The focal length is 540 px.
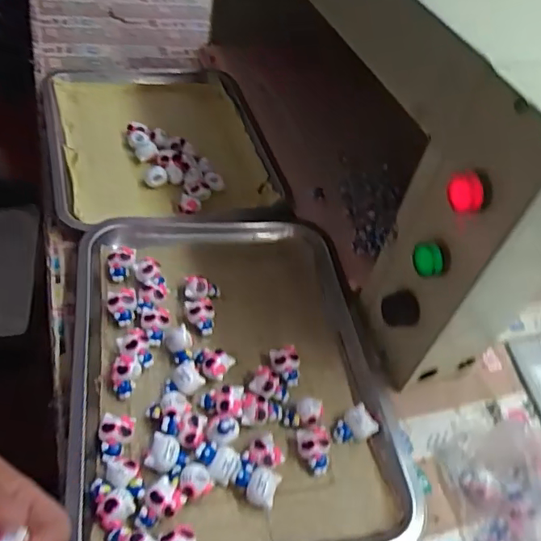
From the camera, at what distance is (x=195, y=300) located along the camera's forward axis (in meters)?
0.513

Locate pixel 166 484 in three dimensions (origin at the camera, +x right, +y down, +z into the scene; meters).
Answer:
(-0.075, 0.156, 0.393)

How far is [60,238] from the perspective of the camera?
559 millimetres

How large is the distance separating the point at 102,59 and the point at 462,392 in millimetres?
685

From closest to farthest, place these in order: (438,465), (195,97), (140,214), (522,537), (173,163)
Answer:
(522,537) < (438,465) < (140,214) < (173,163) < (195,97)

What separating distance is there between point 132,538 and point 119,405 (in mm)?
109

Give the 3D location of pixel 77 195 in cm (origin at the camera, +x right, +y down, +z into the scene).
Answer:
(-21.1, -8.3, 59.1)

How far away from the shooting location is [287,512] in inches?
16.19

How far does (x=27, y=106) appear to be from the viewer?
1059 millimetres

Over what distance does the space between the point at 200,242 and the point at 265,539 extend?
30.0 centimetres

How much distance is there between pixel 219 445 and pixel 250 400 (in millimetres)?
47

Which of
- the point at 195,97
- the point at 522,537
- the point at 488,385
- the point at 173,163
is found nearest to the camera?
the point at 522,537

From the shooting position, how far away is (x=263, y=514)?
408 mm

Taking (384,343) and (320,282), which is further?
(320,282)

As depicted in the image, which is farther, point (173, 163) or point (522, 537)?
point (173, 163)

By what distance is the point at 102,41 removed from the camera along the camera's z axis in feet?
2.783

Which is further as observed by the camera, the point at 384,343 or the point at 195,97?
the point at 195,97

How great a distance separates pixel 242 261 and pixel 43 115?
34.6 cm

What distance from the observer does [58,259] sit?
0.540 m

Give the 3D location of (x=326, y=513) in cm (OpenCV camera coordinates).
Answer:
(4.3, 18.5, 41.3)

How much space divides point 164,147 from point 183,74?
0.200m

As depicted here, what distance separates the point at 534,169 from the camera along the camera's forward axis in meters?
0.333

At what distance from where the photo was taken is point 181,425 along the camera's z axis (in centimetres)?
42.2
